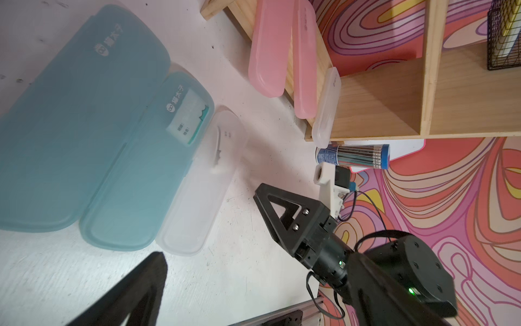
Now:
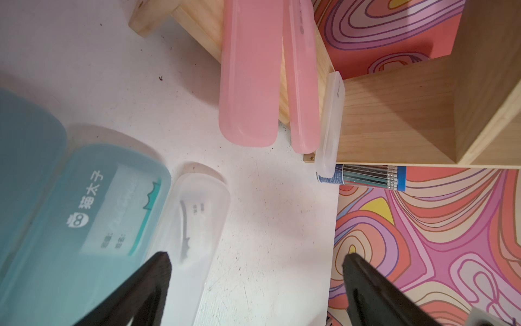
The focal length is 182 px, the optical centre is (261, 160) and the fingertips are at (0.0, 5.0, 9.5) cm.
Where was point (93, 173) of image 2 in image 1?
[179, 85]
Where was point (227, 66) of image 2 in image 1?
[256, 38]
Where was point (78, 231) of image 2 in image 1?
[169, 114]
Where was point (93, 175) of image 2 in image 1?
[179, 87]
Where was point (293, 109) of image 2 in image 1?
[296, 81]
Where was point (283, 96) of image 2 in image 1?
[289, 71]
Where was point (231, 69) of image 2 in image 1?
[259, 39]
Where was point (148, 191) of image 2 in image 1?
[202, 109]
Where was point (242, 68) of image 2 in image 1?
[265, 40]
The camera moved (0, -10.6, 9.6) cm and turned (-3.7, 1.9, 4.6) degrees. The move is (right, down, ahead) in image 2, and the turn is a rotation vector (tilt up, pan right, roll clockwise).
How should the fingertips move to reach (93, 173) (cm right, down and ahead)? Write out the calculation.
In image 1: (179, 85)
Lens distortion: small, but non-square pixels can throw off triangulation
Depth by eye ≈ 13.4 cm
Right of the camera = (x - centre x) × depth / focal length = (93 - 261) × 13.4 / 182 = -12.4 cm
Down from the camera = (y - centre y) × depth / focal length = (173 - 160) × 13.4 / 182 = 1.0 cm
From the fingertips = (right, down, depth) - fingertips = (-12.4, 1.0, 13.4) - (0.0, 5.0, 9.5) = (-12.4, -4.0, 3.9) cm
If I closed now, would that point be between the fingertips? no
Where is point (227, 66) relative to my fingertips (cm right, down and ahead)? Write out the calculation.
In image 1: (256, 38)
Lens distortion: small, but non-square pixels can throw off triangulation
Depth by eye ≈ 16.0 cm
Right of the camera ≈ -3.0 cm
Down from the camera ≈ -7.7 cm
From the fingertips = (right, down, depth) - fingertips = (-3.0, -7.7, 16.0) - (0.0, 5.0, 9.5) = (-3.0, -12.7, 6.5) cm
If I closed now, would that point be between the fingertips? no
